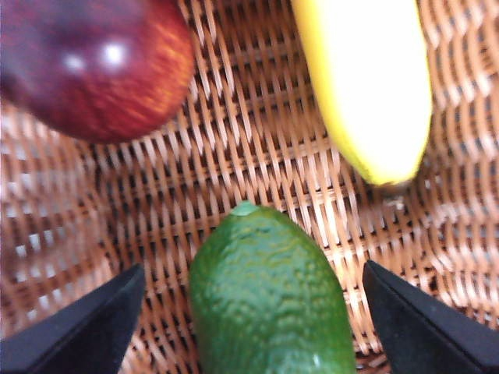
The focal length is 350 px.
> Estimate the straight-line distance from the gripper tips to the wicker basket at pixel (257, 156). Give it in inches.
2.3
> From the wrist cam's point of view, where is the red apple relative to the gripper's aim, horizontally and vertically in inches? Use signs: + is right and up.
-1.8, +2.7
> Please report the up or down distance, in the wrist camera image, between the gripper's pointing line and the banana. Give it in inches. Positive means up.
+2.4
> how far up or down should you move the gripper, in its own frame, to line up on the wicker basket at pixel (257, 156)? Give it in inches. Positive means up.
+1.1
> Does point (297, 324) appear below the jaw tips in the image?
yes
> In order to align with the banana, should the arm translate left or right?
right
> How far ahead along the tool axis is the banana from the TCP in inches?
0.7
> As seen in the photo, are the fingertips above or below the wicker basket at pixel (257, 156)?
below
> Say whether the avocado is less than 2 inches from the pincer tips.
yes
